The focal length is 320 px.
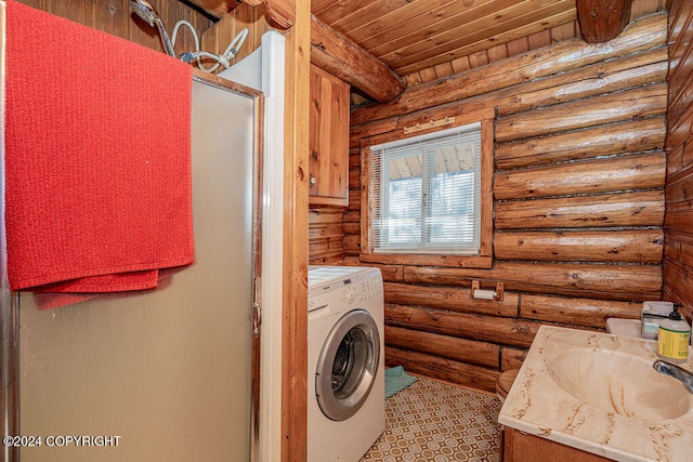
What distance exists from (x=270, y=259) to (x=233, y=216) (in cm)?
20

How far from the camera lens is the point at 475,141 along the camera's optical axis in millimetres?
2523

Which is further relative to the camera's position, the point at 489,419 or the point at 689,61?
the point at 489,419

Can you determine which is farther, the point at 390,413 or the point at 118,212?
the point at 390,413

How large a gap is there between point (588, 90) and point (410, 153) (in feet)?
4.18

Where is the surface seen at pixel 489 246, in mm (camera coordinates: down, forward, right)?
(113, 2412, 1067)

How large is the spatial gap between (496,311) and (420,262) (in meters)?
0.67

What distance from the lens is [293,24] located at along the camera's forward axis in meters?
1.22

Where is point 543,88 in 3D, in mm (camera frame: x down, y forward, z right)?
(-973, 2209, 1338)

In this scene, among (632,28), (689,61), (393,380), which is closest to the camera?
(689,61)

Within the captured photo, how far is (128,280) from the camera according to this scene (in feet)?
2.91

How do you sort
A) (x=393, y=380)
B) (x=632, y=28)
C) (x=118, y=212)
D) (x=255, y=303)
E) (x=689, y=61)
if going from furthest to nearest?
1. (x=393, y=380)
2. (x=632, y=28)
3. (x=689, y=61)
4. (x=255, y=303)
5. (x=118, y=212)

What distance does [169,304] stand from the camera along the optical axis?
3.21 ft

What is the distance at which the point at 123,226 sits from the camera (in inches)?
34.0

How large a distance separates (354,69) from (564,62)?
1.40 m

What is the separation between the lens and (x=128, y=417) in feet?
2.98

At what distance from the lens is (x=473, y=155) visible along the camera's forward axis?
8.31 feet

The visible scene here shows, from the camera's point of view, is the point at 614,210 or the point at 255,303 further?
the point at 614,210

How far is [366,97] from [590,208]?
194cm

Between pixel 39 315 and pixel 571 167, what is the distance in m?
2.65

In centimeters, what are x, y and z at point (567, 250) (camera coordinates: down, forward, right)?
(13, 213, 146)

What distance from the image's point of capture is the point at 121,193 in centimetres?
86

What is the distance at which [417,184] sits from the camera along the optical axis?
9.32ft
